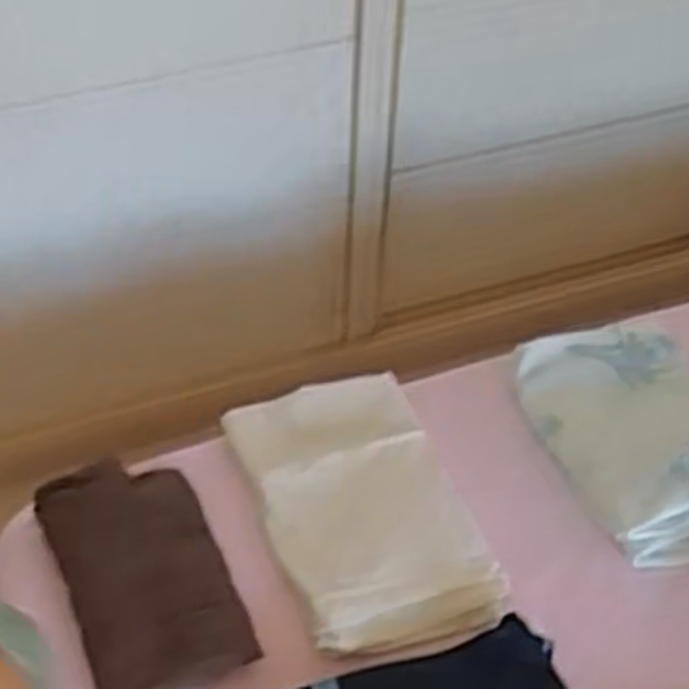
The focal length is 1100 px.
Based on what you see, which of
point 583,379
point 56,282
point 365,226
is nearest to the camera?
point 583,379

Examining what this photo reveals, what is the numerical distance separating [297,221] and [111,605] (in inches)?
30.67

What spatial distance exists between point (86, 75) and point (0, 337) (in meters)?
0.339

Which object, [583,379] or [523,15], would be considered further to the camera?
[523,15]

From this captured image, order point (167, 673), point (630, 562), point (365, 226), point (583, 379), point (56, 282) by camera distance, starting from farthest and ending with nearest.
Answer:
point (365, 226), point (56, 282), point (583, 379), point (630, 562), point (167, 673)

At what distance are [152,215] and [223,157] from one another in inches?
4.80

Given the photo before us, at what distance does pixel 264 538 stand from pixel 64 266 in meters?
0.532

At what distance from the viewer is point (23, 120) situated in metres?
1.276

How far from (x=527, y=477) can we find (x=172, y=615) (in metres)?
0.393

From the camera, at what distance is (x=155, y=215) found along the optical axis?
1.456 m

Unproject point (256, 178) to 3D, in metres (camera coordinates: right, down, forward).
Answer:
(-0.118, -0.220, 1.484)

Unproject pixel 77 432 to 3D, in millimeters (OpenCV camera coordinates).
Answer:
(-380, 125, 1549)

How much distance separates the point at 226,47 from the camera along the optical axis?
4.300ft

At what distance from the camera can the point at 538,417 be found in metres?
1.172

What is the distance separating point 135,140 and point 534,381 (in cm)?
56.4

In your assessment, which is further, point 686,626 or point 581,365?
point 581,365

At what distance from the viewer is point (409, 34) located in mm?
1470

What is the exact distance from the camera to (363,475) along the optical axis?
1091mm

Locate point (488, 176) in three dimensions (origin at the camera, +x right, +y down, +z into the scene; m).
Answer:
(0.216, -0.252, 1.692)

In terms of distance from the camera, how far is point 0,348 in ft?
4.496

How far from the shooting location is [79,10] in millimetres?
1227

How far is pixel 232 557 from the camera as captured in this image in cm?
102.6

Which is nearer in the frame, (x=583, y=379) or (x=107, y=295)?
(x=583, y=379)
